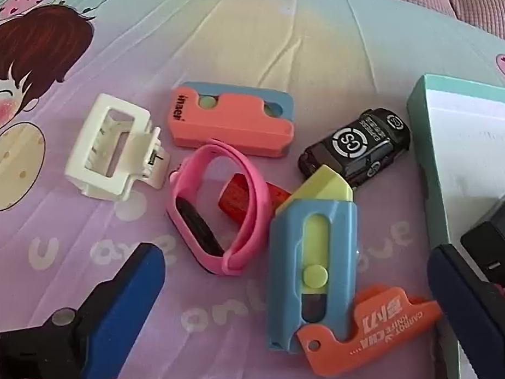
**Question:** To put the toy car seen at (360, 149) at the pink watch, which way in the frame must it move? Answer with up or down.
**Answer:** Down.

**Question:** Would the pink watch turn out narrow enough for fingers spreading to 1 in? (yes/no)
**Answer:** No.

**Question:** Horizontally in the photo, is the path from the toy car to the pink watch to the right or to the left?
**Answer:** Left.

